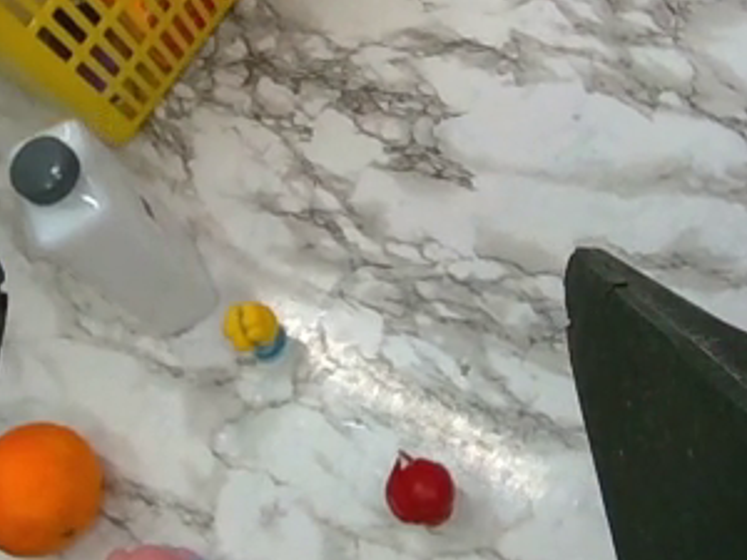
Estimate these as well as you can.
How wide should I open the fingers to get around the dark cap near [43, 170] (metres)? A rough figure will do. Probably around 0.03 metres.
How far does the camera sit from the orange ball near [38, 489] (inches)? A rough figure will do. 22 inches.
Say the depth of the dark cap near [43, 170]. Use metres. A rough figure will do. Roughly 0.51 metres from the viewpoint.
